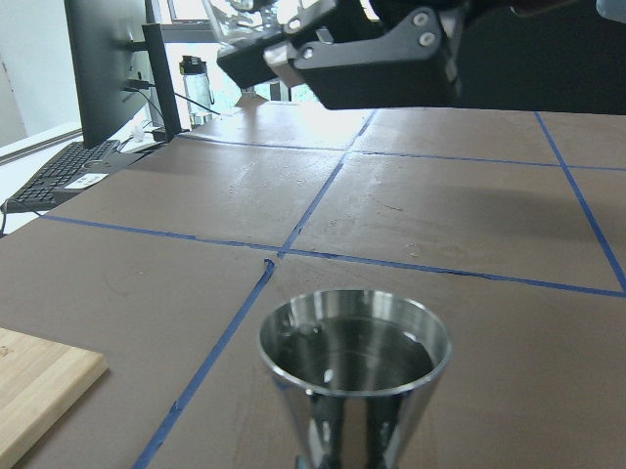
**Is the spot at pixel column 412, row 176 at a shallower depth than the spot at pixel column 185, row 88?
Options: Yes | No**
Yes

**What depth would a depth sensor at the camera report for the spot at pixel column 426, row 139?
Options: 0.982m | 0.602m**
0.982m

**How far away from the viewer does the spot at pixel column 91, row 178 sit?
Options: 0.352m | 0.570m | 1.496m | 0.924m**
0.924m

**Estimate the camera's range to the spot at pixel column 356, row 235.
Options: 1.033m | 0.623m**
0.623m

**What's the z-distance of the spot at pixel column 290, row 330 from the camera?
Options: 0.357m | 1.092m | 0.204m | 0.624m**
0.204m

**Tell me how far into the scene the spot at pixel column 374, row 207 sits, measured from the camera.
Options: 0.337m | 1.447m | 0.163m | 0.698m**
0.698m

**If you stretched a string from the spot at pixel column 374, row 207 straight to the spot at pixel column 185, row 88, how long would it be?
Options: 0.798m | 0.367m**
0.798m

